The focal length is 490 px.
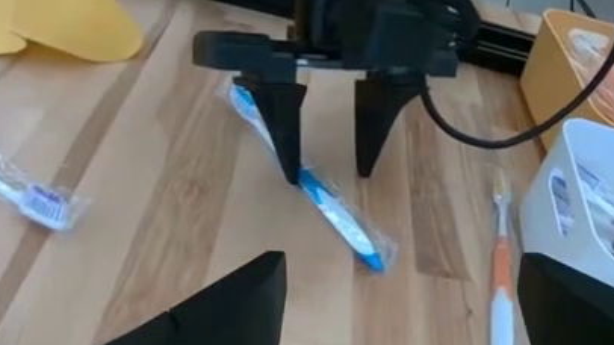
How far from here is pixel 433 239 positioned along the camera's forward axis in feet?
1.128

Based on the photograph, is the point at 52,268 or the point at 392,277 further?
the point at 392,277

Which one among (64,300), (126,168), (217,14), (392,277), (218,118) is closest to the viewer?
(64,300)

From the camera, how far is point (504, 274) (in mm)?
328

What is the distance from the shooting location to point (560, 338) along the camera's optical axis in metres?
0.082

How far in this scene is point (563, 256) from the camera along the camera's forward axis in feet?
0.949

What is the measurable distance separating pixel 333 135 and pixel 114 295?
0.672 ft

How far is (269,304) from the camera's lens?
0.092 m

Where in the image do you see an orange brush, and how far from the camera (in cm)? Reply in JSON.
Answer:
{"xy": [499, 297], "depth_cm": 31.2}

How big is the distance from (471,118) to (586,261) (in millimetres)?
219

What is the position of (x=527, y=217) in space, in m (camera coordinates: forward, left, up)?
(0.356, -0.167, -0.034)

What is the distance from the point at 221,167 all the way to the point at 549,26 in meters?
0.345

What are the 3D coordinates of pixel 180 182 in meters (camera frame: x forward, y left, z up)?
(0.338, 0.083, -0.007)

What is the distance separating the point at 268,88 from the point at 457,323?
0.612 ft

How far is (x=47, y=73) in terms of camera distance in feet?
1.272

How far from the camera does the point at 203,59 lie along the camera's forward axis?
0.938 feet

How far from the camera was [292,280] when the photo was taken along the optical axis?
300mm

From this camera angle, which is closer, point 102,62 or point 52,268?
point 52,268
